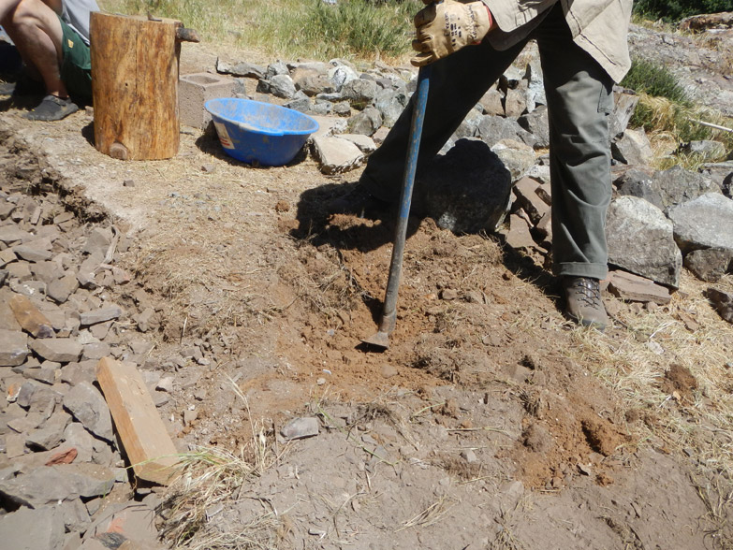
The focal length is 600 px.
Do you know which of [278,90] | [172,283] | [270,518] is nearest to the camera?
[270,518]

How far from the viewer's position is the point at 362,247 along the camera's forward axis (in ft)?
10.4

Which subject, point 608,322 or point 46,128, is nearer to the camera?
point 608,322

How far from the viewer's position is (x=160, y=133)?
12.8 feet

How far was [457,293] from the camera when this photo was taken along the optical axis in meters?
2.95

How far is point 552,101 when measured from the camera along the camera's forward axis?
272cm

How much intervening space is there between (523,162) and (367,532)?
2.67m

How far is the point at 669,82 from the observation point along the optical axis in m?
7.09

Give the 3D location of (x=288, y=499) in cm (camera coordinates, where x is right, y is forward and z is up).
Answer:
(-25, 192, -71)

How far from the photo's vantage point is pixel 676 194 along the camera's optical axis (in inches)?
161

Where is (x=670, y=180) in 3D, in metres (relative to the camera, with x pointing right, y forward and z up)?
(2.08, 4.12, 0.65)

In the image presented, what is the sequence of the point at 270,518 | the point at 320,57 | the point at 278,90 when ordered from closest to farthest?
the point at 270,518 → the point at 278,90 → the point at 320,57

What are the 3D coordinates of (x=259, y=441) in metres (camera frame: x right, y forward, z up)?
(-0.37, 2.11, -0.58)

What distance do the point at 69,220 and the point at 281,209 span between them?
120cm

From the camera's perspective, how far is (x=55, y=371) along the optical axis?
247 centimetres

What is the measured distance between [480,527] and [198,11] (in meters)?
6.92

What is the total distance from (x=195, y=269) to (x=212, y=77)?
8.14 feet

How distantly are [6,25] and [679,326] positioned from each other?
4.60 meters

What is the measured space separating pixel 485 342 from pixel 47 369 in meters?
1.81

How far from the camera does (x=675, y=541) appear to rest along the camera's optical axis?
77.1 inches

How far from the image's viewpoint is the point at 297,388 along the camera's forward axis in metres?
2.38

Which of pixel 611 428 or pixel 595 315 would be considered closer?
pixel 611 428

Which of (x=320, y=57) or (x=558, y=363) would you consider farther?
(x=320, y=57)
